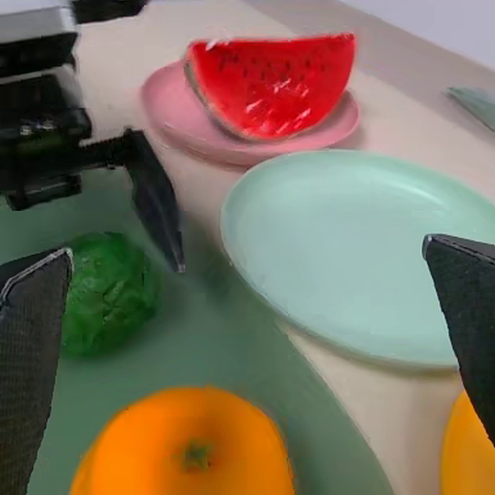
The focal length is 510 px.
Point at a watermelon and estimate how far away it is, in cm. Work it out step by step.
Position in the image: (266, 90)
Edge pixels: (269, 40), (274, 139)
Span in pixels = sqrt((274 - 269)**2 + (139 - 40)**2) = 99 px
True span ~ 8.0 cm
Depth = focal length * true span / span in pixels = 510 * 8.0 / 99 = 41.2 cm
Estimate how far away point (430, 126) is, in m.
0.506
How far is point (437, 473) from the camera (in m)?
0.213
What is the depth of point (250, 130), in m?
0.418
